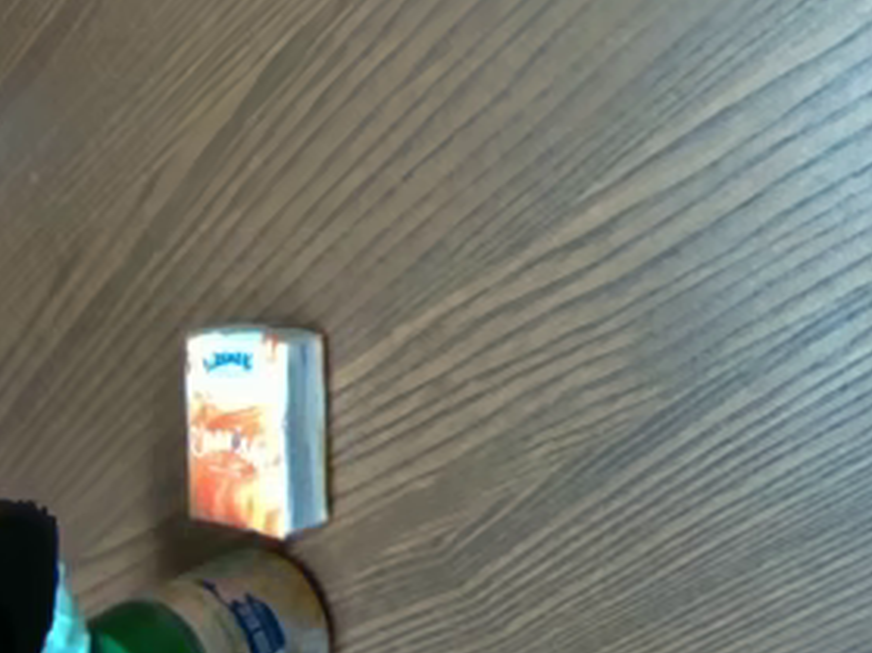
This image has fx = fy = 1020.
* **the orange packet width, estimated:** 5cm
